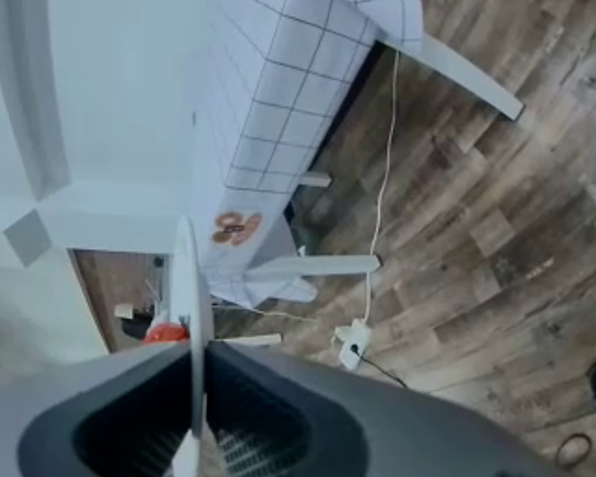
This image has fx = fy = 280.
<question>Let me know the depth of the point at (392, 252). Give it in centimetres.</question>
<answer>111.2 cm</answer>
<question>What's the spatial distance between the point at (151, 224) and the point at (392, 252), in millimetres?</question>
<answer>1109 mm</answer>
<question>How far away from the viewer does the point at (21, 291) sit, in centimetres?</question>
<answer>170.1 cm</answer>
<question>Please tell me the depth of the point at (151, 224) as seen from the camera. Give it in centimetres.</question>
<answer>129.6 cm</answer>
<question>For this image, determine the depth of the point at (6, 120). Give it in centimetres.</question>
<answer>57.5 cm</answer>
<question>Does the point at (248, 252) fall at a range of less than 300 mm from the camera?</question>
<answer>no</answer>
